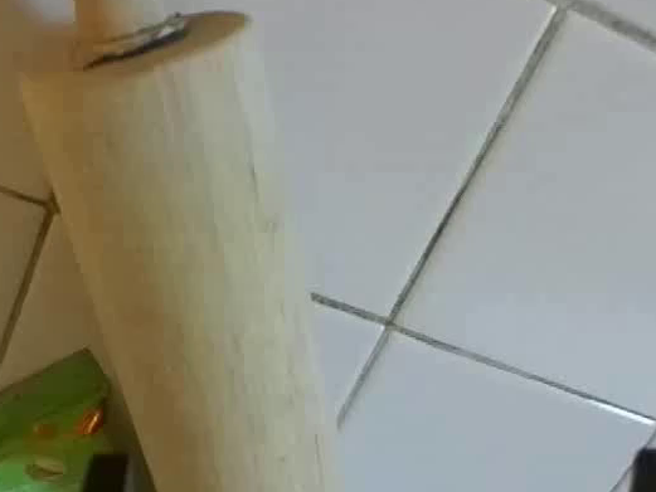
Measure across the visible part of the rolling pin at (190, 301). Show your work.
Physical size ≈ 5.3 cm
Edges: (97, 320), (301, 279)
Apparent size = √((301 - 97)² + (320 - 279)²) = 208 px
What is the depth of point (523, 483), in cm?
33.0
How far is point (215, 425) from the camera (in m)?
0.237
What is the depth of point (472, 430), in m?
0.316
